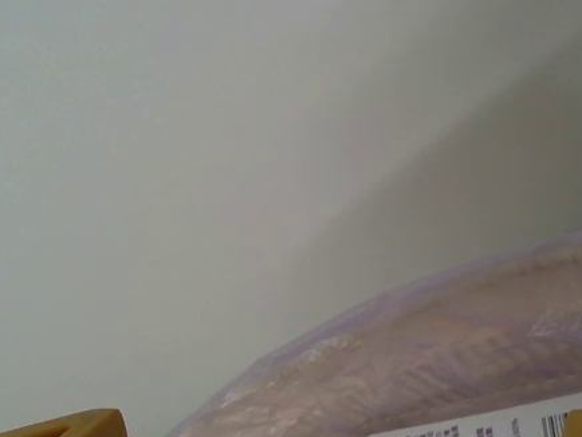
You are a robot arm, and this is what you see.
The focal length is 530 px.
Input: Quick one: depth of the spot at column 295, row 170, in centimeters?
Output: 35.7 cm
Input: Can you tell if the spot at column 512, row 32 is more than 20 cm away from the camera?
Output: yep
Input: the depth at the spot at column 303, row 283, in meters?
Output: 0.442 m
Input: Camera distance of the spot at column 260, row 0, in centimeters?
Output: 27.6 cm
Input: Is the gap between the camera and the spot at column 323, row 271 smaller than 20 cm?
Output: nope
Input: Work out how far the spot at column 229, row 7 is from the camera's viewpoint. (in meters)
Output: 0.278 m
